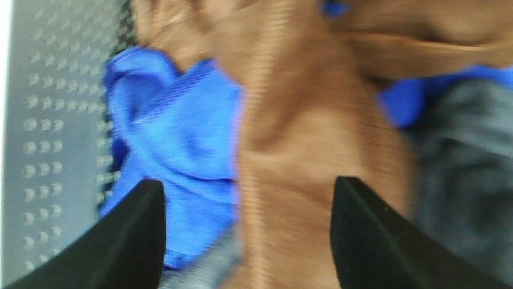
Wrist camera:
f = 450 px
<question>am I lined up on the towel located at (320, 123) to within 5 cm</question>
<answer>Yes.</answer>
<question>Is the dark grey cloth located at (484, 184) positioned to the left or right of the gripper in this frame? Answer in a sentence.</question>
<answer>With respect to the fingers, the dark grey cloth located at (484, 184) is located on the right.</answer>
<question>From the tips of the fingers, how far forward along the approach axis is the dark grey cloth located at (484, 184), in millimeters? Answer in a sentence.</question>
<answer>The approach depth from the fingertips to the dark grey cloth located at (484, 184) is about 92 mm.</answer>
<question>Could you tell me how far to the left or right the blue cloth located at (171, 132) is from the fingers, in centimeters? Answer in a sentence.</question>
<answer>The horizontal offset in the image from the tool tip to the blue cloth located at (171, 132) is 3.9 cm to the left.</answer>
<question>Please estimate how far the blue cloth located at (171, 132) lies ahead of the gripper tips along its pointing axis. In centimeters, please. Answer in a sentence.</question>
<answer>The axial distance from the jaws to the blue cloth located at (171, 132) is 12.0 cm.</answer>
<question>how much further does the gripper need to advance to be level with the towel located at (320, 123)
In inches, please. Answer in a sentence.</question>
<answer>The along-axis distance from the fingertips to the towel located at (320, 123) works out to 3.1 in.</answer>
